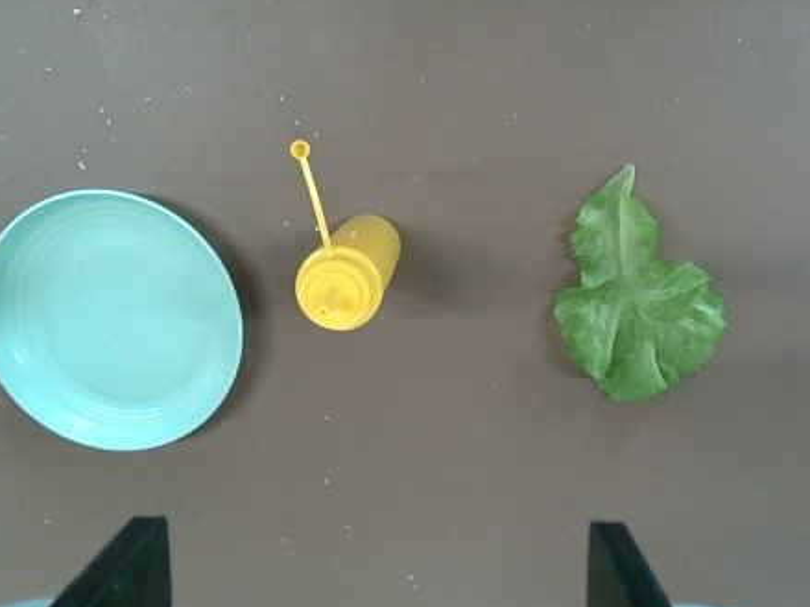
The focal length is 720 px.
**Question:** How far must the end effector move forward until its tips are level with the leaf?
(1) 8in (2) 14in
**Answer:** (2)

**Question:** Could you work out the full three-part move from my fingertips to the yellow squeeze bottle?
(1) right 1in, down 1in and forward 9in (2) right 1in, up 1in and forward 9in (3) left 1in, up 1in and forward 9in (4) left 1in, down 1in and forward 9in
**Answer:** (3)

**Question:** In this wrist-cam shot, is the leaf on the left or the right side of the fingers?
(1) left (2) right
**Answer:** (2)

